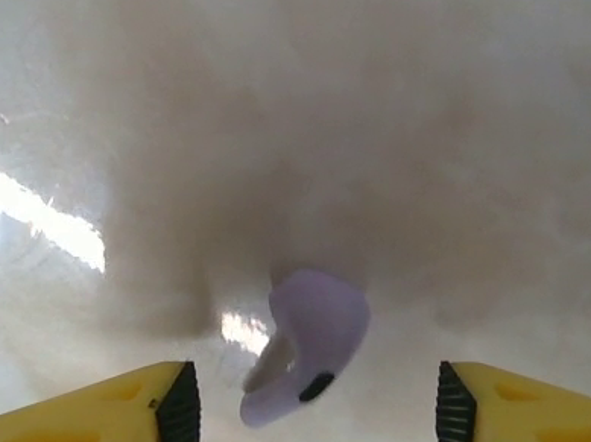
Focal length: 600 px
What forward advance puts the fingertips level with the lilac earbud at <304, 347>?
~1.2 cm
